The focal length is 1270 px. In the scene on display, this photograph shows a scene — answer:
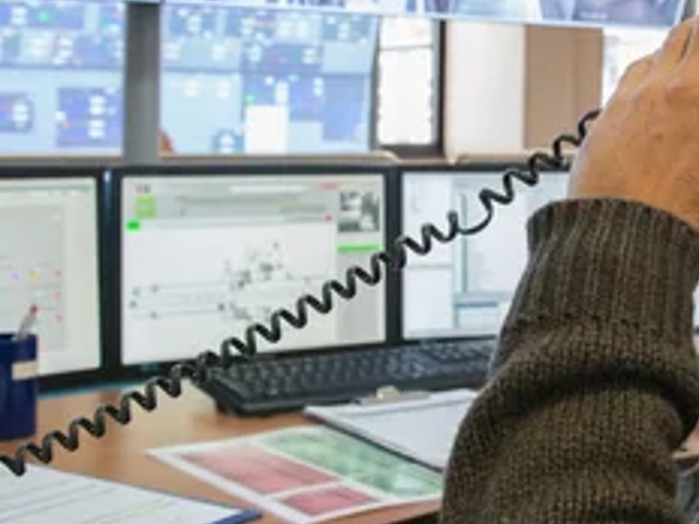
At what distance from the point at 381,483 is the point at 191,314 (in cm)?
59

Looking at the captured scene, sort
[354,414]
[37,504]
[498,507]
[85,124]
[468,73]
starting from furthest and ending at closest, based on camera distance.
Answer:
[468,73]
[85,124]
[354,414]
[37,504]
[498,507]

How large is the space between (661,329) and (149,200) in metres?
1.27

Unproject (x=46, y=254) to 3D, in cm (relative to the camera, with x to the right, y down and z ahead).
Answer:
(-42, -1, 184)

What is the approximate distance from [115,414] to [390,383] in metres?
0.62

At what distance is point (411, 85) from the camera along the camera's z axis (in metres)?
6.33

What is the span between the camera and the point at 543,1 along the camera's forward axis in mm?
2987

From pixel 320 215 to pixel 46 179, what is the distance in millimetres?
441

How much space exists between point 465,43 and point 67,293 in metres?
4.88

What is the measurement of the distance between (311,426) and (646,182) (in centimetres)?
100

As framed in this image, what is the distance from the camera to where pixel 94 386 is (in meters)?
1.92

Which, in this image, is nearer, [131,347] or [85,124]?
[131,347]

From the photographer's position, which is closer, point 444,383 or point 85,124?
point 444,383

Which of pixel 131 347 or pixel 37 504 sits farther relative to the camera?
pixel 131 347

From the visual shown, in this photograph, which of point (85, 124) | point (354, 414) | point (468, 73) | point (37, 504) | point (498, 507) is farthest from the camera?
point (468, 73)

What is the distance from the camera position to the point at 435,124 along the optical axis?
6.57 meters

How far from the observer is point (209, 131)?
4.88m

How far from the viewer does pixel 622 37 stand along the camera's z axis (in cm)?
343

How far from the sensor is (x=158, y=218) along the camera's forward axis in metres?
1.93

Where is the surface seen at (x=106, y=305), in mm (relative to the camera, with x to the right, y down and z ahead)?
(-350, 61, 1901)

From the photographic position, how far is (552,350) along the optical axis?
2.46ft

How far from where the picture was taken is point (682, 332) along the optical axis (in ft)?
2.50

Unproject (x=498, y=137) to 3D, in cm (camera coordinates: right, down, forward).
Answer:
(74, -62, 623)
